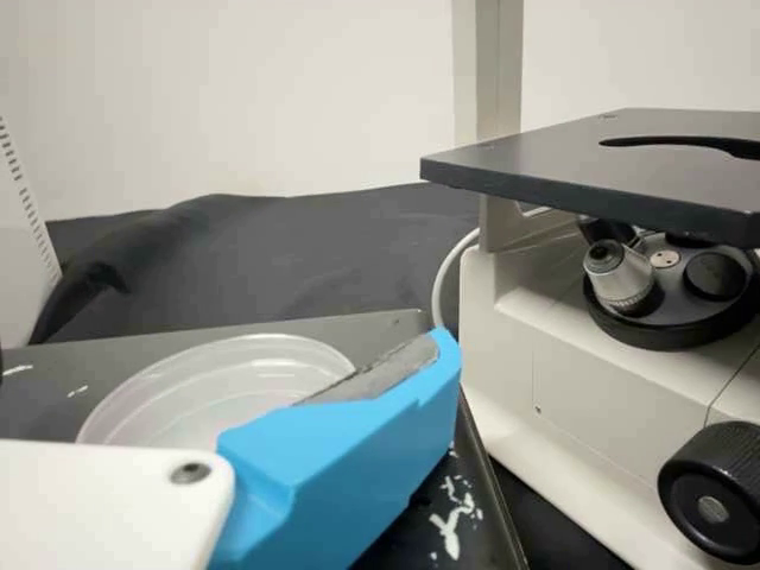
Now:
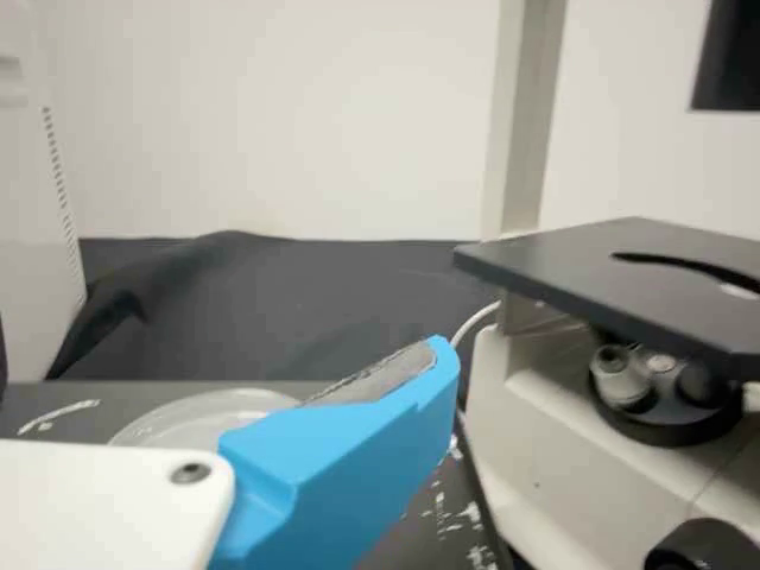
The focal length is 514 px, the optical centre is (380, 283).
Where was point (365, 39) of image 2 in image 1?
out of view
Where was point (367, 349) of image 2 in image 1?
[358, 295]
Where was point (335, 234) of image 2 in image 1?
[321, 186]
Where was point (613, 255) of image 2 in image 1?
[602, 143]
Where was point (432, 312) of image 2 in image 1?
[425, 252]
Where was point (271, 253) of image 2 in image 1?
[255, 212]
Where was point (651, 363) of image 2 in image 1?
[653, 260]
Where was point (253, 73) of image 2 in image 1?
[212, 20]
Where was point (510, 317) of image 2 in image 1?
[492, 230]
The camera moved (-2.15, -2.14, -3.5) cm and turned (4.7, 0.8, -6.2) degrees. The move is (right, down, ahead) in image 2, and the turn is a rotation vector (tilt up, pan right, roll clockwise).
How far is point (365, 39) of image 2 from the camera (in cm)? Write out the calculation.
Same point in image 1: out of view, so can't triangulate
Estimated depth ≈ 104.2 cm
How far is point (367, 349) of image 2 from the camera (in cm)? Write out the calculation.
Same point in image 1: (358, 295)
Lens distortion: small
Without the rotation = (358, 295) rotated by (-4.7, -0.8, 6.2) degrees = (347, 334)
Shift in x = 347 − 367 = -20 px
Pixels from centre = 347 − 380 = -33 px
Depth = (focal length × move right − pixels from centre × move ahead) / shift = (514 × (-2.15) − (-33) × (-3.5)) / (-20) = (-1105.1 − 115.5) / (-20) = -1220.6 / (-20) = 61.0 cm
